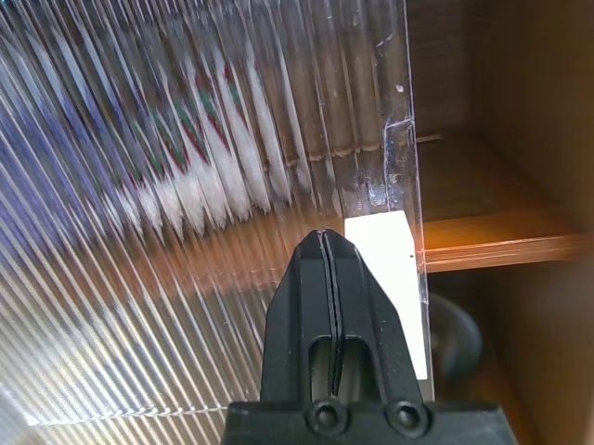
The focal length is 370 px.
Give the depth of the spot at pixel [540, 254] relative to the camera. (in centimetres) 23.3 centimetres
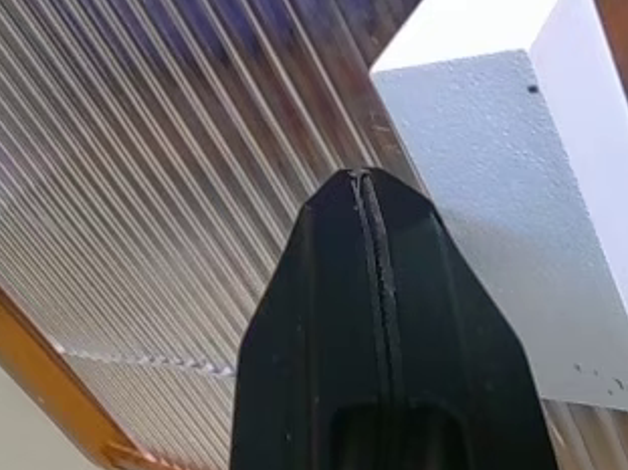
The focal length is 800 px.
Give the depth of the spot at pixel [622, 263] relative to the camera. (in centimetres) 9.5 centimetres
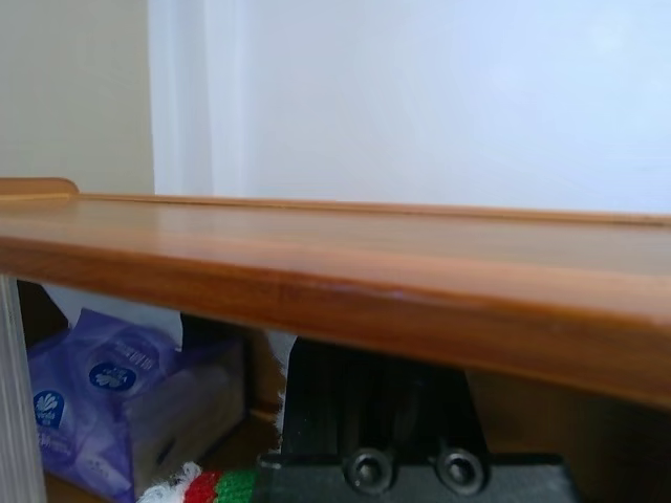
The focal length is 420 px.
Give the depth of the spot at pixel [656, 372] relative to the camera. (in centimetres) 4.1 centimetres
